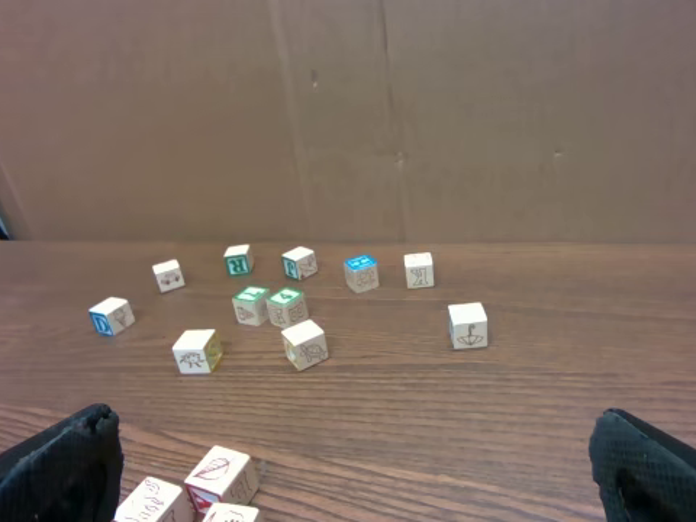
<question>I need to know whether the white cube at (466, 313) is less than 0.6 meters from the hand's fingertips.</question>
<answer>yes</answer>
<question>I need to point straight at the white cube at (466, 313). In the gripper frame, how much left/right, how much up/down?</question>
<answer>0.087 meters right / 0.149 meters down</answer>
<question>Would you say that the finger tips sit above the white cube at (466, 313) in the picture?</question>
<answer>no</answer>
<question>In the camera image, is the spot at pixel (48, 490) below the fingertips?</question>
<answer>yes</answer>
